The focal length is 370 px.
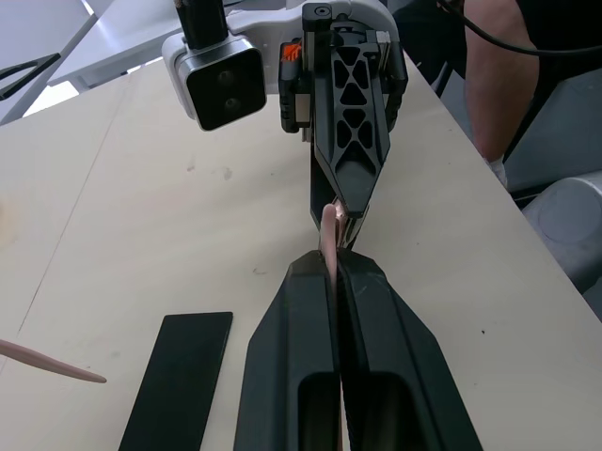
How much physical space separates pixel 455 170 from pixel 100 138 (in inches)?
19.64

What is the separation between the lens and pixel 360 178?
0.416ft

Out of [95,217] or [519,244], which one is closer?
[519,244]

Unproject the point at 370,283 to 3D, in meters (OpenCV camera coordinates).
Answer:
(0.014, 0.012, 0.074)

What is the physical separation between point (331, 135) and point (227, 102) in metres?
0.079

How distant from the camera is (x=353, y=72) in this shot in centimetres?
15.0

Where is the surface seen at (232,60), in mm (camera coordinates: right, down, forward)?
(-32, -76, 171)

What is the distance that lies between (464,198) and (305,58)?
150 millimetres

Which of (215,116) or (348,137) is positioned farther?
(215,116)

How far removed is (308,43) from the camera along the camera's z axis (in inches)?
6.13

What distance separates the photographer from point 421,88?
354 mm

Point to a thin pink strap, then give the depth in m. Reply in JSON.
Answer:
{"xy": [329, 231], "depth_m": 0.091}

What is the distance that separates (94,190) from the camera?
44.3 centimetres

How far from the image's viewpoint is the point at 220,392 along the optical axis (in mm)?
217

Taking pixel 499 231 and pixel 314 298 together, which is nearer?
pixel 314 298

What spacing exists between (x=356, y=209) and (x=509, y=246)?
14.2cm

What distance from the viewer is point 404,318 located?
0.225 ft

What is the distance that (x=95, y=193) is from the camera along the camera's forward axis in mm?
438
